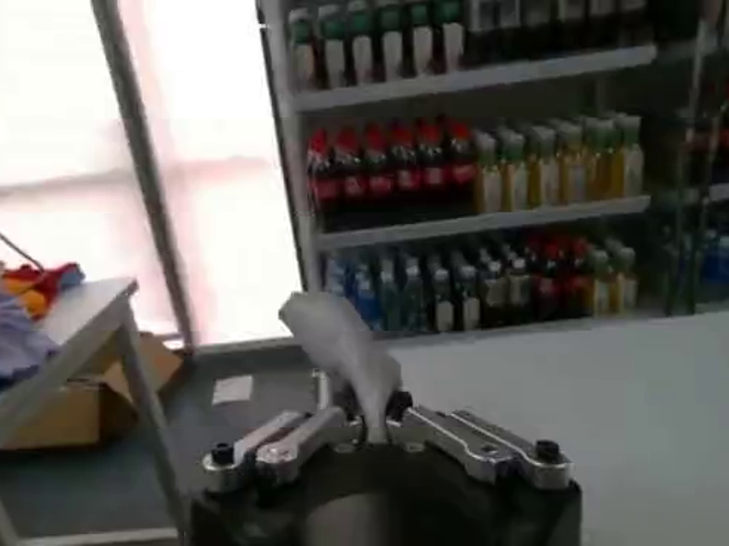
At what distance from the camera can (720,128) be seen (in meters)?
1.27

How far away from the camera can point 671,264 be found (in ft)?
4.22

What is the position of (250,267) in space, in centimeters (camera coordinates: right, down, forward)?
(-47.6, -2.1, 201.5)

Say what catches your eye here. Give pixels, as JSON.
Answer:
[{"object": "shirt", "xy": [342, 346]}]

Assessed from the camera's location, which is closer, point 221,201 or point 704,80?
point 704,80

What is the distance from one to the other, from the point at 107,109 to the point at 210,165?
42.6cm

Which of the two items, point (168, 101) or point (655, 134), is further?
point (168, 101)

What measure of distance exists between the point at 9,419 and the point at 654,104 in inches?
58.24

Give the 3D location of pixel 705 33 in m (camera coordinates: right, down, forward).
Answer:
(0.722, -0.508, 1.075)

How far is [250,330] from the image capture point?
6.959ft

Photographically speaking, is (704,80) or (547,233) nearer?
(704,80)

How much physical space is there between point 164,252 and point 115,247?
0.23 meters

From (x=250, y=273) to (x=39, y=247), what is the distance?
89.3cm

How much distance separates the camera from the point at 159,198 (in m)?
1.89

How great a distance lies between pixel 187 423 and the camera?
1.77 m

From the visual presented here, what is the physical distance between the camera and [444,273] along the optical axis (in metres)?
1.38

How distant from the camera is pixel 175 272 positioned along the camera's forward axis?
1.98 metres

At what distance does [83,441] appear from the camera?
64.59 inches
